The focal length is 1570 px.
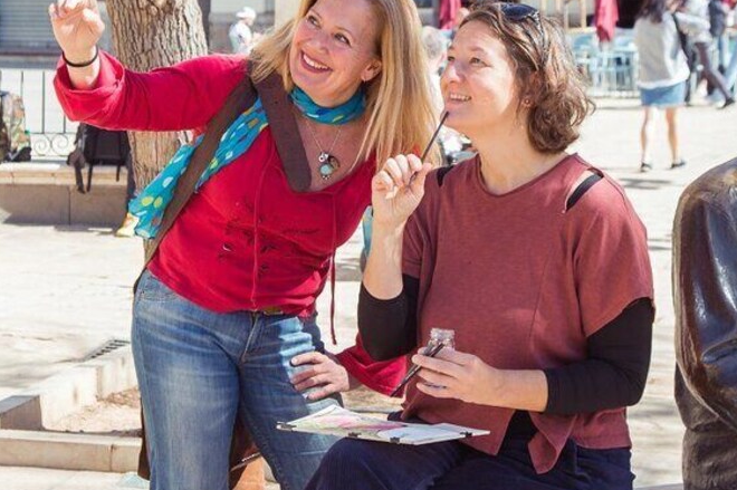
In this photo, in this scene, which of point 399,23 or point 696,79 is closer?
point 399,23

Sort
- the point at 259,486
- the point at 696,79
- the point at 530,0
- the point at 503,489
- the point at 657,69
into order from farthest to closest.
the point at 530,0
the point at 696,79
the point at 657,69
the point at 259,486
the point at 503,489

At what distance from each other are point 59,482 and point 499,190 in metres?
2.89

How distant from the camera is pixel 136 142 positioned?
20.1 ft

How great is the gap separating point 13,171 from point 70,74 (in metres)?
9.31

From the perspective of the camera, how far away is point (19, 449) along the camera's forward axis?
5724mm

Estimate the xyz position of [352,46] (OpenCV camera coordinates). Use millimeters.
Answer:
(-35, -424, 3352)

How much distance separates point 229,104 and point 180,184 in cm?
21

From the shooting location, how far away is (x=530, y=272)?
9.96 ft

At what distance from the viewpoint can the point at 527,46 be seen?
10.1 ft

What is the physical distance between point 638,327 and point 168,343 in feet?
3.33

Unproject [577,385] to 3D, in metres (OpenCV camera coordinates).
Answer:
(0.39, 0.26, 2.95)

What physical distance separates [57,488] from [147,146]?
1.39 metres

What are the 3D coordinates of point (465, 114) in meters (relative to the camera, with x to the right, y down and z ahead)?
(0.19, -0.26, 3.11)

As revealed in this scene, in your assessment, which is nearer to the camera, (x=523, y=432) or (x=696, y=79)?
(x=523, y=432)

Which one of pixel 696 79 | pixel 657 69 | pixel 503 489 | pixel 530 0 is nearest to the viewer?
pixel 503 489

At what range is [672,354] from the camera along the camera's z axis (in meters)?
7.66

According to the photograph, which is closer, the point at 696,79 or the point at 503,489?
the point at 503,489

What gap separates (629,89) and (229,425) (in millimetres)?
21256

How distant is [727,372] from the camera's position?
121 inches

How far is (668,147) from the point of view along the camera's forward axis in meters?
16.4

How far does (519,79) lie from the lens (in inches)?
122

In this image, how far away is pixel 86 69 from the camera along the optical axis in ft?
10.5
